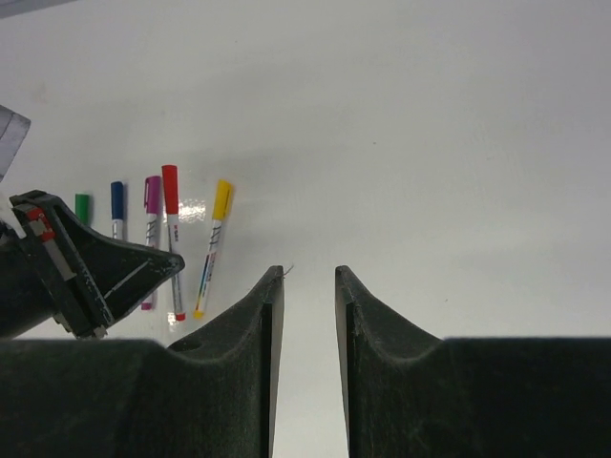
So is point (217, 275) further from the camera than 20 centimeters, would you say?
Yes

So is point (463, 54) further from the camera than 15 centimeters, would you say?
Yes

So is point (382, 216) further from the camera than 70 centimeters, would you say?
No

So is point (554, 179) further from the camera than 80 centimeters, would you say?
No

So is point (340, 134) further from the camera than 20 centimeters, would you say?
Yes

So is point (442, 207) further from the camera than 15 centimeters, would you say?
Yes

